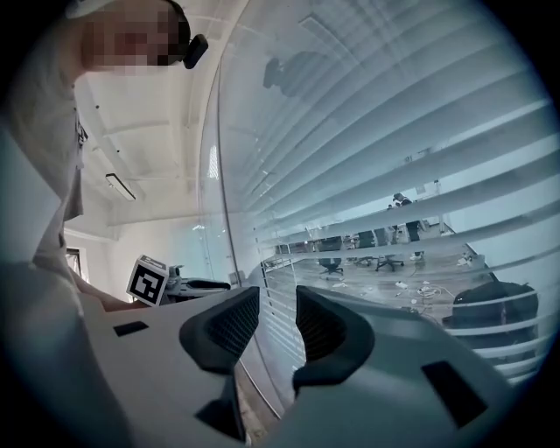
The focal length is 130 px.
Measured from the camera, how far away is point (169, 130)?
170.5 cm

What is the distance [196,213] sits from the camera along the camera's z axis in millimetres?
3998

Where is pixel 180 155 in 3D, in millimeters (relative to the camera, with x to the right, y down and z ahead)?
(-2206, -1489, 2384)

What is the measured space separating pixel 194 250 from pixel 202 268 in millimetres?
594

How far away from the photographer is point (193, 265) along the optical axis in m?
3.493

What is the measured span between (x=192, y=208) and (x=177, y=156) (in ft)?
6.636

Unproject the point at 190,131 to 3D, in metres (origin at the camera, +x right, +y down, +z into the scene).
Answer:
(-1.715, -1.744, 1.983)

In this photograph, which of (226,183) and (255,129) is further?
(226,183)

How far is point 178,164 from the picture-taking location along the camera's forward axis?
2.619m

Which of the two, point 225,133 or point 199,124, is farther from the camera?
point 199,124

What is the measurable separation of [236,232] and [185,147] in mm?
3209

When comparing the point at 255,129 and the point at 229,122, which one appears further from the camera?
the point at 229,122

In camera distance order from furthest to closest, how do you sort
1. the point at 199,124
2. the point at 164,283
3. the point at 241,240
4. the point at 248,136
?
the point at 199,124 > the point at 241,240 > the point at 248,136 > the point at 164,283

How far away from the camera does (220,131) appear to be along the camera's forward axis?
0.363m

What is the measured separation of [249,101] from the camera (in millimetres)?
229

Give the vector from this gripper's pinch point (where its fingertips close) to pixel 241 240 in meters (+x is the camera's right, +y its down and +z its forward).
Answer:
(-0.086, -0.006, 0.212)

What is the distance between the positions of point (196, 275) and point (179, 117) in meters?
3.952

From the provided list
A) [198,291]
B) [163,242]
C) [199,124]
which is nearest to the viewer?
[198,291]

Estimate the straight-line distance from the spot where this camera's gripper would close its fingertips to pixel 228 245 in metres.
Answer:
0.241

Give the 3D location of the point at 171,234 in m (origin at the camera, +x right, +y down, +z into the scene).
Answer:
(-3.316, 0.422, 3.395)

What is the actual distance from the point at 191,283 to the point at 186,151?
11.145 ft

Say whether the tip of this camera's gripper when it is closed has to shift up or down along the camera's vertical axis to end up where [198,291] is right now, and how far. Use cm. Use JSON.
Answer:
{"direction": "down", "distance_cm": 7.9}

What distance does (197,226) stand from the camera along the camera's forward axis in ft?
12.807

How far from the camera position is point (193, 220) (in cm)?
389.0

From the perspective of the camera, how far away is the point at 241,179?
0.316m

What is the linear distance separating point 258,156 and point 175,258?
446.9cm
